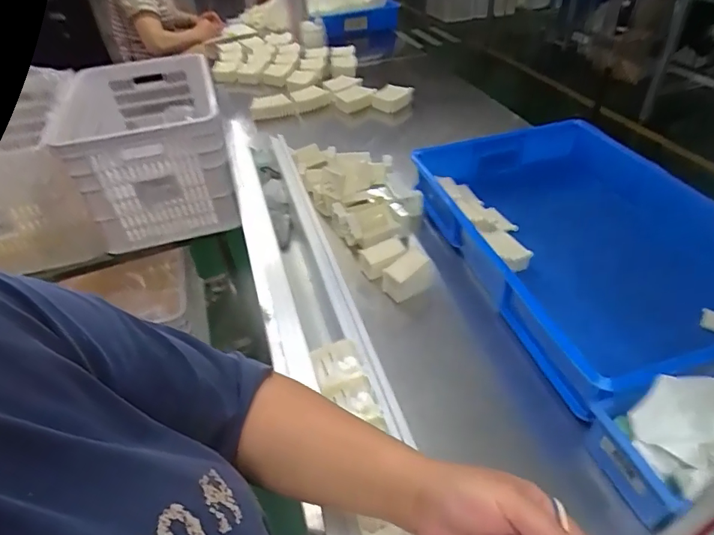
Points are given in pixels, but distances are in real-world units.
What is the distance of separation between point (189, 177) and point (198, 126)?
12.4 cm

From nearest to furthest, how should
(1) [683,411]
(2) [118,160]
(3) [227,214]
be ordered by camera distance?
(1) [683,411] < (2) [118,160] < (3) [227,214]

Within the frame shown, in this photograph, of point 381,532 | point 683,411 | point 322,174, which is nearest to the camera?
point 381,532

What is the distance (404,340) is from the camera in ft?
2.412

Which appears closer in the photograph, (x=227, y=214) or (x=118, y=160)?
(x=118, y=160)

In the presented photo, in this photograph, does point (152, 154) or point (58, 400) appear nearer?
point (58, 400)

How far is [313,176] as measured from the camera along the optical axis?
989mm

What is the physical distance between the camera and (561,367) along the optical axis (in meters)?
0.596

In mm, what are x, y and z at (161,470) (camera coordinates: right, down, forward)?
(-103, 106, 239)

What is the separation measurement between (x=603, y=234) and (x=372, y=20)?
2.100 metres

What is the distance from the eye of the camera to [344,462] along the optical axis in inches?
12.77

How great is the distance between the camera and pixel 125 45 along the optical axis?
195.1 centimetres

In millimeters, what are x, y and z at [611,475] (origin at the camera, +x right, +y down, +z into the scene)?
(295, 240, 527)

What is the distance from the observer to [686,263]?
0.934 metres

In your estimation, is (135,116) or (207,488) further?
(135,116)

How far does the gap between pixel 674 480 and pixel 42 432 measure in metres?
0.532

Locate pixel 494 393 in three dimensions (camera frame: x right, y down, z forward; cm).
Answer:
(19.7, 18.1, 65.5)

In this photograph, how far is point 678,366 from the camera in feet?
1.816

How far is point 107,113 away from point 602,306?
1.498 meters

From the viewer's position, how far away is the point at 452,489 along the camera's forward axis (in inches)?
11.21

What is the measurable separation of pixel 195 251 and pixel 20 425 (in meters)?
1.810

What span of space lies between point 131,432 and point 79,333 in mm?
62

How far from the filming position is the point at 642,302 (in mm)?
963
